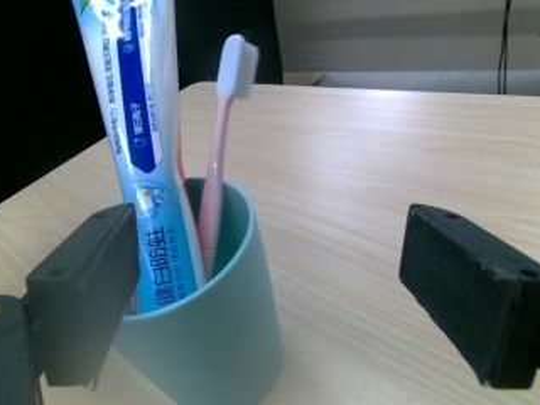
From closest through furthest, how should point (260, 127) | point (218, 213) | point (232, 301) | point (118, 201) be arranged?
1. point (232, 301)
2. point (218, 213)
3. point (118, 201)
4. point (260, 127)

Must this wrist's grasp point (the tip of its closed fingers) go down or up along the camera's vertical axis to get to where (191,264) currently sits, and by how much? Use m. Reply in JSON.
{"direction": "down", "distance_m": 0.020}

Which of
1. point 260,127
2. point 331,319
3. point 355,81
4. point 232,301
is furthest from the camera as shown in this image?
point 355,81

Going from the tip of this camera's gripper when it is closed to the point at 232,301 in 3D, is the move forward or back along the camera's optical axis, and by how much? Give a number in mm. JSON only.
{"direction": "forward", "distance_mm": 28}

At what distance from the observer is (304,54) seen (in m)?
1.58

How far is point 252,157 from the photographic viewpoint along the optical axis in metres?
0.39

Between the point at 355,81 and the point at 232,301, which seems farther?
the point at 355,81

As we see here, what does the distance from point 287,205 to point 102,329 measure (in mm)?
247

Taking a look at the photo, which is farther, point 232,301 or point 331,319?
point 331,319

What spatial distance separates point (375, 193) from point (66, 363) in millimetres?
268

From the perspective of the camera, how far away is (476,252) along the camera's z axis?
7.6 centimetres

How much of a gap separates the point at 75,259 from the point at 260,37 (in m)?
1.26

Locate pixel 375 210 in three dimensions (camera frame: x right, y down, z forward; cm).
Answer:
(7.9, 0.6, 28.6)

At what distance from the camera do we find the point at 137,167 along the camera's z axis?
146mm

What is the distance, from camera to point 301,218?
29.7 cm

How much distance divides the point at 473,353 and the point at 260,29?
50.12 inches

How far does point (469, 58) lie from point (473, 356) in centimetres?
141.6

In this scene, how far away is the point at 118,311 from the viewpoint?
0.08 m

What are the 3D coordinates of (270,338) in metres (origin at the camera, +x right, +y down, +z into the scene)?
(0.000, 0.066, 0.180)

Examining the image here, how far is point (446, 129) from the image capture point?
0.35 metres

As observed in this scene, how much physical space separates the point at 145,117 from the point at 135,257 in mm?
74

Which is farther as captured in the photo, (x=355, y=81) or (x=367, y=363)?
(x=355, y=81)

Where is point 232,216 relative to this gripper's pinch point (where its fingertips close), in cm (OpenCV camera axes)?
(-1.8, 0.1, 7.4)

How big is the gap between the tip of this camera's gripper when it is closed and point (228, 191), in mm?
71

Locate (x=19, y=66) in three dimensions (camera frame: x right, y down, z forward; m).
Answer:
(-0.665, -0.362, 0.912)

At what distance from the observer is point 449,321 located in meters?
0.08

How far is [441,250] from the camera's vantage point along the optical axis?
0.09 m
